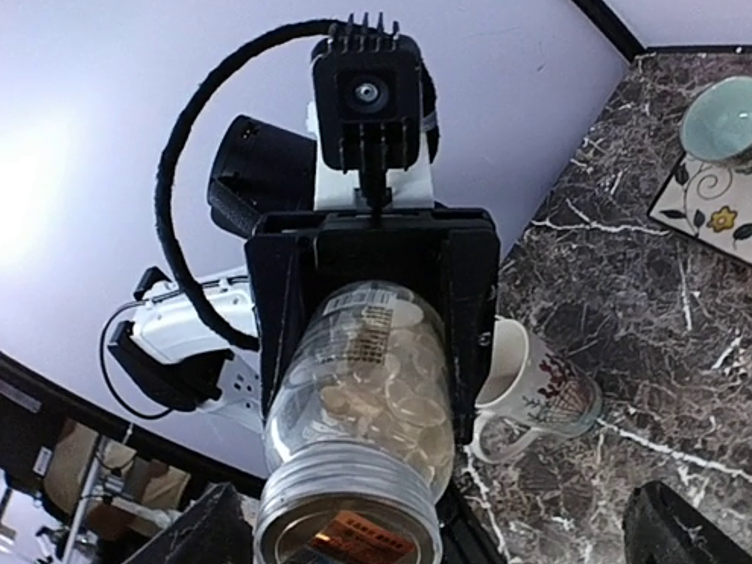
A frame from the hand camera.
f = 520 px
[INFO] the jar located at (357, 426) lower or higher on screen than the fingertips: Higher
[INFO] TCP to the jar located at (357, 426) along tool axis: 0.020 m
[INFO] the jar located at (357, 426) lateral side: Left
